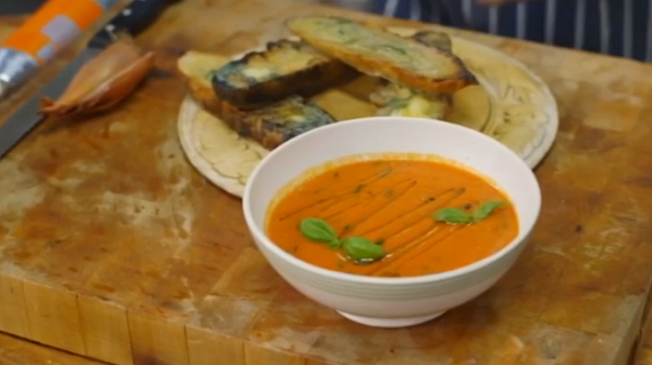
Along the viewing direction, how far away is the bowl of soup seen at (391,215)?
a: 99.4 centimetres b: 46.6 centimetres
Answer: a
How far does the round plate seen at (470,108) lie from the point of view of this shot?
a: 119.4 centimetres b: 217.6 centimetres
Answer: a
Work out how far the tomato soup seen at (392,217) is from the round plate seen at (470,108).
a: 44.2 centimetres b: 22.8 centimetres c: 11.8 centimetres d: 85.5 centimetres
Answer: b
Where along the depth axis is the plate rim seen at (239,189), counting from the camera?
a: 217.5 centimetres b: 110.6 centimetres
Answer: b
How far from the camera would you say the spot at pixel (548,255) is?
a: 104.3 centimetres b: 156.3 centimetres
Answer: a
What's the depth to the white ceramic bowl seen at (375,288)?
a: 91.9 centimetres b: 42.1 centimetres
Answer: a
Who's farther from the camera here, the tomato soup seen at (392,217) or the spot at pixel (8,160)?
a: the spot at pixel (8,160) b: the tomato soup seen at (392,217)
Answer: a
